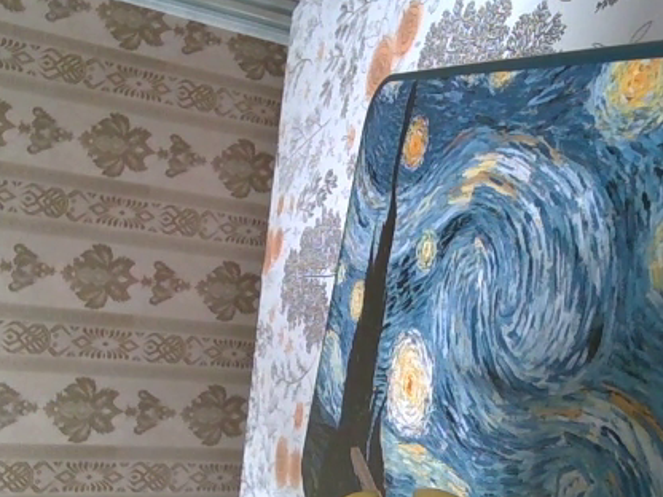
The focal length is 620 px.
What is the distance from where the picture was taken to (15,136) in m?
0.671

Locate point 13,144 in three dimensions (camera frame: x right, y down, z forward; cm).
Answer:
(-32.2, -10.5, 67.0)

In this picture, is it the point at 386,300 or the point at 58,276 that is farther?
the point at 58,276

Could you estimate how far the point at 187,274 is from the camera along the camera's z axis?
0.713m

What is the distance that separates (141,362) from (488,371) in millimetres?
640

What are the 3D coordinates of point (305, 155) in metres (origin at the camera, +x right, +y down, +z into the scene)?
(-0.021, -0.079, 0.545)

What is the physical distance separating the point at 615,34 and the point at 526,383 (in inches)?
5.73

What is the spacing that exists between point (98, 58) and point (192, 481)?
47.3 cm

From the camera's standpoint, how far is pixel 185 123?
72.4cm

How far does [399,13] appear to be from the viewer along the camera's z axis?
0.380 metres

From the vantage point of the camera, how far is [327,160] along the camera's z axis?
479 mm

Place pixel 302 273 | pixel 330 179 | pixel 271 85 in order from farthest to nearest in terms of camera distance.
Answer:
pixel 271 85 → pixel 302 273 → pixel 330 179

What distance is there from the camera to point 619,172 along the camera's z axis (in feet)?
0.284

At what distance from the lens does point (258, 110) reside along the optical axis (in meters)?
0.750

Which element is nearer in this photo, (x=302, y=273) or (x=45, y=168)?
(x=302, y=273)

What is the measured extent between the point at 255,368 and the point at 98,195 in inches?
10.06

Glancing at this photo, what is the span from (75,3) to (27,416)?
43.4 cm

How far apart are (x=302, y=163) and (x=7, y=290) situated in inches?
13.44

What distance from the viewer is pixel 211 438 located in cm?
70.8

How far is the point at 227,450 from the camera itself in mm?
711

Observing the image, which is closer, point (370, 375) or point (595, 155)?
point (595, 155)

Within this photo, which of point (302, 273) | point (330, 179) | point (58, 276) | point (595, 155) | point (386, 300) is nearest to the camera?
point (595, 155)

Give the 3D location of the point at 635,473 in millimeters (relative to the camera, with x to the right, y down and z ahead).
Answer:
(38, 28, 73)
